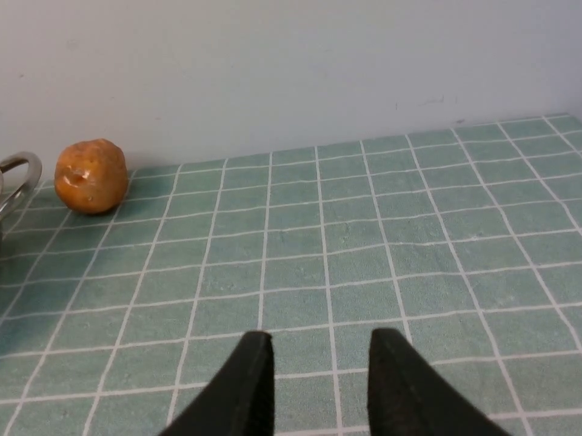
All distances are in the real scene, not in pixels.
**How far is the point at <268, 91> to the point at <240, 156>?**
approx. 8.1 cm

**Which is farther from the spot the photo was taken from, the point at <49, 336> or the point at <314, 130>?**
the point at <314, 130>

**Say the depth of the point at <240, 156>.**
approx. 60.0 cm

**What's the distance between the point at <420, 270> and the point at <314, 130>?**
approx. 24.2 cm

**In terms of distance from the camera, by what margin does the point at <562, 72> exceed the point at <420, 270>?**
approx. 15.5 cm

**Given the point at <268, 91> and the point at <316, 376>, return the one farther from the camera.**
the point at <268, 91>

